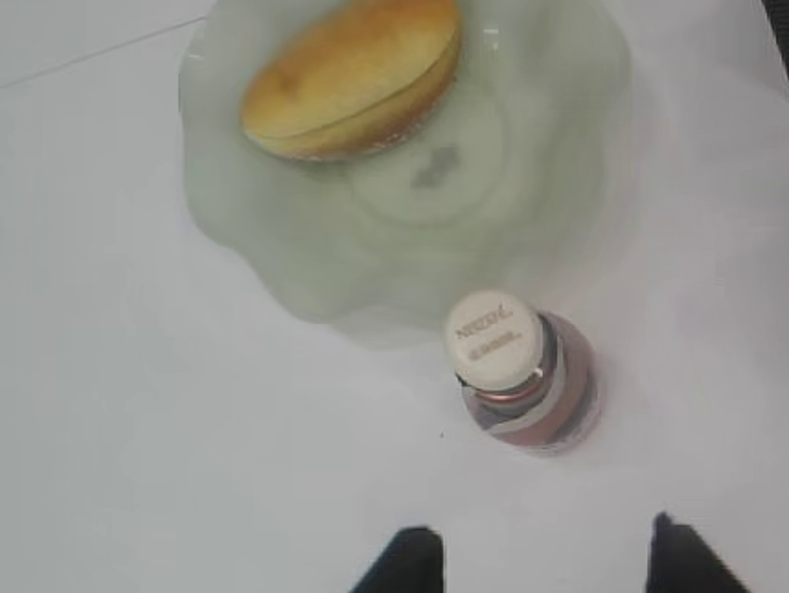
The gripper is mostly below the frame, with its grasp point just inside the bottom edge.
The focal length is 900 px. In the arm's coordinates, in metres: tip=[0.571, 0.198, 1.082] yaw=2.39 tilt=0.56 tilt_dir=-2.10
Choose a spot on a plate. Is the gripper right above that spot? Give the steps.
Plate: pixel (403, 227)
Going straight down, the gripper lands at: (624, 536)
Error right in the picture ≈ -0.114 m
Error up in the picture ≈ 0.157 m
Picture right, in the arm's axes = (cos(yaw), sin(yaw)) = (cos(2.39), sin(2.39)) = (-0.731, 0.683)
Picture up, in the arm's axes = (-sin(yaw), cos(yaw)) = (-0.683, -0.731)
Move = error right × picture right + error up × picture up = -0.114 × (-0.731, 0.683) + 0.157 × (-0.683, -0.731) = (-0.024, -0.193) m
Target = tip + move = (0.571, 0.198) + (-0.024, -0.193) = (0.547, 0.005) m
Length of the move = √((-0.024)² + (-0.193)²) = 0.194 m
Lined up (within 0.02 m)? 0.194 ≥ 0.02, so no
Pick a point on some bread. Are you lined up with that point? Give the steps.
Bread: pixel (357, 80)
Going straight down, the gripper lands at: (624, 536)
Error right in the picture ≈ -0.122 m
Error up in the picture ≈ 0.209 m
Picture right, in the arm's axes = (cos(yaw), sin(yaw)) = (cos(2.39), sin(2.39)) = (-0.731, 0.683)
Picture up, in the arm's axes = (-sin(yaw), cos(yaw)) = (-0.683, -0.731)
Move = error right × picture right + error up × picture up = -0.122 × (-0.731, 0.683) + 0.209 × (-0.683, -0.731) = (-0.054, -0.236) m
Target = tip + move = (0.571, 0.198) + (-0.054, -0.236) = (0.517, -0.038) m
Length of the move = √((-0.054)² + (-0.236)²) = 0.242 m
Lined up (within 0.02 m)? 0.242 ≥ 0.02, so no
